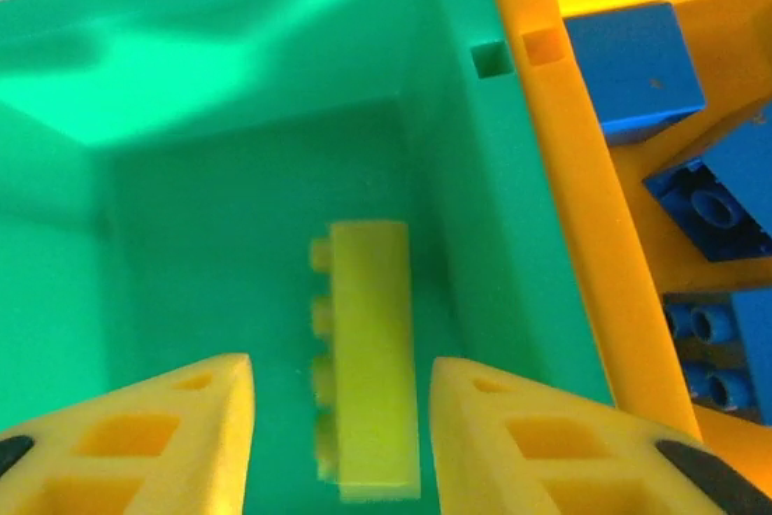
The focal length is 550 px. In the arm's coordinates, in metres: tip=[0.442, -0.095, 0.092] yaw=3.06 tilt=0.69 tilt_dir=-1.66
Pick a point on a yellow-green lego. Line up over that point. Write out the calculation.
Yellow-green lego: at (367, 438)
Where the gripper would land: (341, 365)
Error right in the picture ≈ 0.006 m
Error up in the picture ≈ -0.017 m
Picture right, in the arm's axes = (cos(yaw), sin(yaw)) = (cos(3.06), sin(3.06)) = (-0.997, 0.082)
Picture up, in the arm's axes = (-sin(yaw), cos(yaw)) = (-0.082, -0.997)
Move = error right × picture right + error up × picture up = 0.006 × (-0.997, 0.082) + (-0.017) × (-0.082, -0.997) = (-0.005, 0.017) m
New position = tip + move = (0.442, -0.095) + (-0.005, 0.017) = (0.437, -0.078) m
Distance to move = √((-0.005)² + 0.017²) = 0.018 m
Lined up before moving (within 0.02 m)? 0.018 < 0.02, so yes
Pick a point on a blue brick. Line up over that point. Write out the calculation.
Blue brick: at (736, 360)
Where the gripper would land: (341, 365)
Error right in the picture ≈ 0.098 m
Error up in the picture ≈ 0.001 m
Picture right, in the arm's axes = (cos(yaw), sin(yaw)) = (cos(3.06), sin(3.06)) = (-0.997, 0.082)
Picture up, in the arm's axes = (-sin(yaw), cos(yaw)) = (-0.082, -0.997)
Move = error right × picture right + error up × picture up = 0.098 × (-0.997, 0.082) + 0.001 × (-0.082, -0.997) = (-0.098, 0.007) m
New position = tip + move = (0.442, -0.095) + (-0.098, 0.007) = (0.344, -0.088) m
Distance to move = √((-0.098)² + 0.007²) = 0.098 m
Lined up before moving (within 0.02 m)? 0.098 ≥ 0.02, so no
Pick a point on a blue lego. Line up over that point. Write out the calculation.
Blue lego: at (727, 196)
Where the gripper would land: (341, 365)
Error right in the picture ≈ 0.103 m
Error up in the picture ≈ 0.043 m
Picture right, in the arm's axes = (cos(yaw), sin(yaw)) = (cos(3.06), sin(3.06)) = (-0.997, 0.082)
Picture up, in the arm's axes = (-sin(yaw), cos(yaw)) = (-0.082, -0.997)
Move = error right × picture right + error up × picture up = 0.103 × (-0.997, 0.082) + 0.043 × (-0.082, -0.997) = (-0.106, -0.034) m
New position = tip + move = (0.442, -0.095) + (-0.106, -0.034) = (0.336, -0.129) m
Distance to move = √((-0.106)² + (-0.034)²) = 0.111 m
Lined up before moving (within 0.02 m)? 0.111 ≥ 0.02, so no
